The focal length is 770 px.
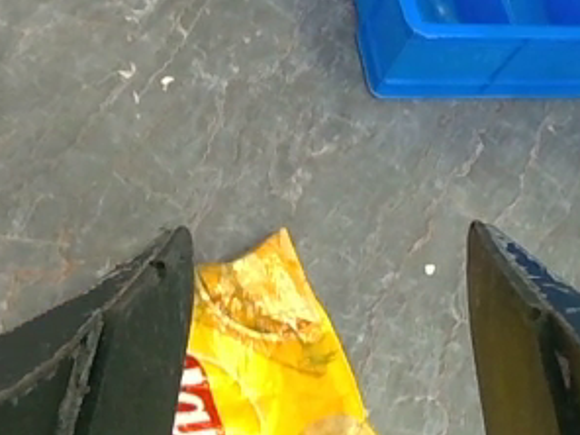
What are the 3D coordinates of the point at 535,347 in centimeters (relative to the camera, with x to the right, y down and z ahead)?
(3.1, 1.6, 9.7)

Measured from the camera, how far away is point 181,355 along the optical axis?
138mm

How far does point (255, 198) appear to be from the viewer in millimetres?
472

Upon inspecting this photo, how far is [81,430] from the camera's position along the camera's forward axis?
0.283 feet

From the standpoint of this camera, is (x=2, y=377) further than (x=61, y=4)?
No

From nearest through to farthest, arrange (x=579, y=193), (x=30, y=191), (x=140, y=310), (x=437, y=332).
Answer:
(x=140, y=310)
(x=30, y=191)
(x=437, y=332)
(x=579, y=193)

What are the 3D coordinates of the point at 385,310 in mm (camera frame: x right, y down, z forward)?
(58, 55, 466)

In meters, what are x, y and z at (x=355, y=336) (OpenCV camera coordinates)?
(0.039, 0.068, 0.455)

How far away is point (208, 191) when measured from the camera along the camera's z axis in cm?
46.6

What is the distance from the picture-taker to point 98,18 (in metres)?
0.491

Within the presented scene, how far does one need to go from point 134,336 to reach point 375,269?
376 mm

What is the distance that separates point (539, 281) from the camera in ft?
0.371

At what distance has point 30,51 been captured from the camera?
0.471m

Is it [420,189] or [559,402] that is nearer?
[559,402]

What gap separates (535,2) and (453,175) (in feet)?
0.592

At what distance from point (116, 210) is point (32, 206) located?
0.045m

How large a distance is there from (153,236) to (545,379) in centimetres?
37.0

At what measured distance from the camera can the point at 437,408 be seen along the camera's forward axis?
0.451 meters

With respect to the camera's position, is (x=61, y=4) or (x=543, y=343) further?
(x=61, y=4)

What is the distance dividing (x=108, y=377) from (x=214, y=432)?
321 mm

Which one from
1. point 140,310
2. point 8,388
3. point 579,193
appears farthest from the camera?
point 579,193

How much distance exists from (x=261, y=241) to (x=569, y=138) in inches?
9.89

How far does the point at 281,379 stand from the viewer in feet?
1.403
